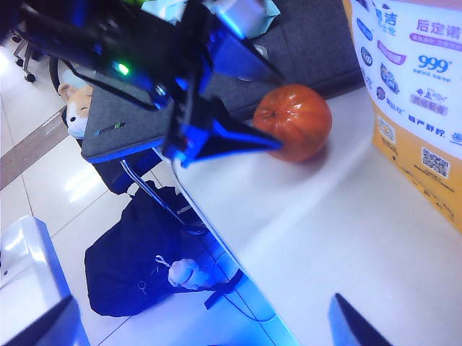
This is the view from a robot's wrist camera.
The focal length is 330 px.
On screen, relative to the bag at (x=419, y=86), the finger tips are lower.
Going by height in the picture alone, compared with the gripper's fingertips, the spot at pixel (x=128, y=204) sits higher.
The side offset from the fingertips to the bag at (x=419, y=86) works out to 10.4 cm right.
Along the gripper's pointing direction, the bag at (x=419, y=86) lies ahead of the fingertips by 11.2 cm.
